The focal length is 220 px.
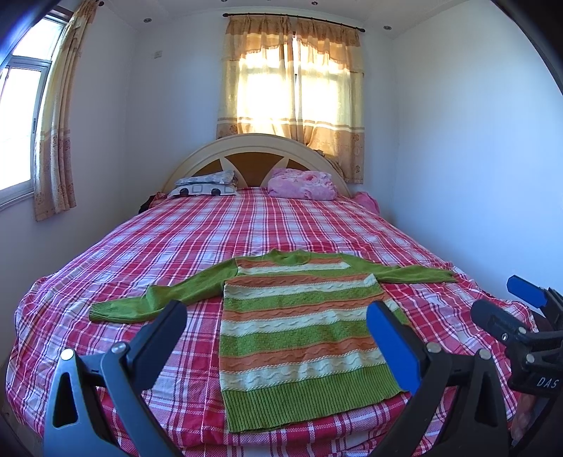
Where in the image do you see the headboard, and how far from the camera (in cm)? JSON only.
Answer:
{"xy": [257, 147], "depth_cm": 193.1}

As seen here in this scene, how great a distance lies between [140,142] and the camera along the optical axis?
1.843m

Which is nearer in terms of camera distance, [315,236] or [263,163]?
[315,236]

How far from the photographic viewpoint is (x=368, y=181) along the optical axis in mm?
2167

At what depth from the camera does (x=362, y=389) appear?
0.268 metres

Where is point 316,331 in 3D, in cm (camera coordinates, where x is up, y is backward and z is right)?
(-18.1, -39.1, 8.2)

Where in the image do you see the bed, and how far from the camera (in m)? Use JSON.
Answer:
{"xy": [140, 246], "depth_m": 0.762}

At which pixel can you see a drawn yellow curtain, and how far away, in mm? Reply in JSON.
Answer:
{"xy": [292, 81], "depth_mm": 1705}

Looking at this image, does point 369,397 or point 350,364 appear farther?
point 350,364

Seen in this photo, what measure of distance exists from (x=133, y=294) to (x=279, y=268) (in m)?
0.440

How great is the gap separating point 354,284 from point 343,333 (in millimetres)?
192

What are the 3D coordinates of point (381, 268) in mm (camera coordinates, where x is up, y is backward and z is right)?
(-98, -661, 360)

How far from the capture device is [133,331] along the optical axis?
0.357 m

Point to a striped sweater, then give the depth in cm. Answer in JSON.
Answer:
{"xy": [295, 316], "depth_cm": 43.9}

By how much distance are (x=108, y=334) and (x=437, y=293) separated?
0.853 m

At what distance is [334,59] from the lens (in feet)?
5.344

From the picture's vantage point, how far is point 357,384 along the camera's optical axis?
0.281 meters

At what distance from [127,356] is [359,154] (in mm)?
2368

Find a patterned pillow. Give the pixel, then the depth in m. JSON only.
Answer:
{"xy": [204, 186], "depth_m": 1.726}

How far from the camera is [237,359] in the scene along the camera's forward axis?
13.44 inches

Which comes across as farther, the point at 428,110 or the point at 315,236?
the point at 428,110

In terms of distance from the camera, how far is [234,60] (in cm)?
157.3
